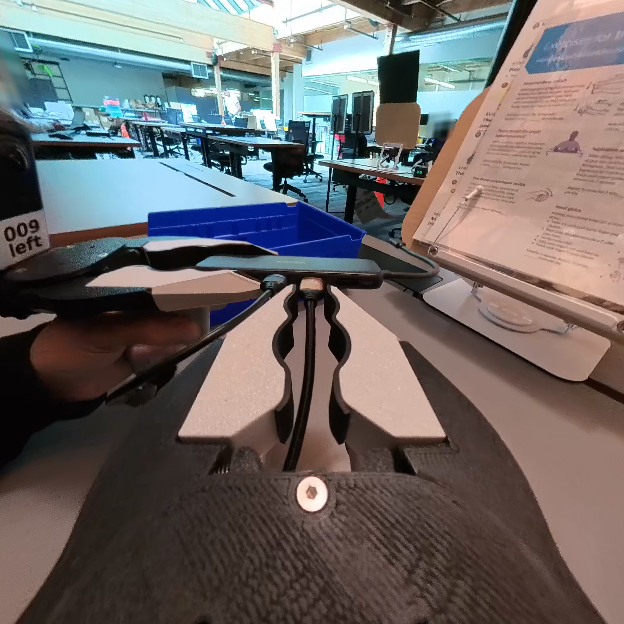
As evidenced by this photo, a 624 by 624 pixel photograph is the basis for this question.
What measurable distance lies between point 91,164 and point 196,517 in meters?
1.693

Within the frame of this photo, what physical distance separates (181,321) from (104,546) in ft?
0.438

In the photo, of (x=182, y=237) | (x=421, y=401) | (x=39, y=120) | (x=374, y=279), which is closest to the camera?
(x=421, y=401)

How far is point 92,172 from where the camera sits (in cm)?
107.7

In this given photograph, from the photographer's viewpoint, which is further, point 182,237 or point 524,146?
point 524,146

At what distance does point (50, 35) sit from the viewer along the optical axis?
4.447m

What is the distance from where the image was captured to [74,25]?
4.497m

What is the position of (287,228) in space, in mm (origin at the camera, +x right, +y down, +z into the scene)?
(-51, -176, 553)

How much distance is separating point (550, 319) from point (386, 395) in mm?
488

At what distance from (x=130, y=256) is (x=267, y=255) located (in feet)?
0.328

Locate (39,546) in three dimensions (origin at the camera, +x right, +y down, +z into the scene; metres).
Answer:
(-0.175, 0.151, 0.169)

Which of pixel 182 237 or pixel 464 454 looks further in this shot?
pixel 182 237

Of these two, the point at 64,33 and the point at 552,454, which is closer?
the point at 552,454

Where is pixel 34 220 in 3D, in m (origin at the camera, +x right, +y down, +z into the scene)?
(-0.180, -0.059, 0.170)

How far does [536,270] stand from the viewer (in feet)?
0.921

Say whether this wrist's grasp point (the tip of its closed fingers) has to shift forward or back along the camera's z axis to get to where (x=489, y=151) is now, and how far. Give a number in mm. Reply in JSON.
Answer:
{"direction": "forward", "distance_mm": 178}

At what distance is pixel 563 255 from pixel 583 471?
20.4cm

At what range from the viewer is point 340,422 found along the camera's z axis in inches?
2.89

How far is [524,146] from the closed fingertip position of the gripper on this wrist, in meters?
0.344

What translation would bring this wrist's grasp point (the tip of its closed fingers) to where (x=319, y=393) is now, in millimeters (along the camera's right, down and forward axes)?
(8, 102, 126)

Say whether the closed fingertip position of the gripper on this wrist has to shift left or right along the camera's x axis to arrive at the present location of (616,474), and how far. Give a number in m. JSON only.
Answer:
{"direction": "right", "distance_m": 0.266}

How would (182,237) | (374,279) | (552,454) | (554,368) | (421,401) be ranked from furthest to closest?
(554,368)
(552,454)
(182,237)
(374,279)
(421,401)

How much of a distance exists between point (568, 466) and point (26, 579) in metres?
0.407

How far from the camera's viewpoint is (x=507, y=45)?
1.787 ft

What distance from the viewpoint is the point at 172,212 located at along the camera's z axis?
1.417ft

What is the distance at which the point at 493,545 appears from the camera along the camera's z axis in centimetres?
4.3

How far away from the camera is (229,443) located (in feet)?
0.205
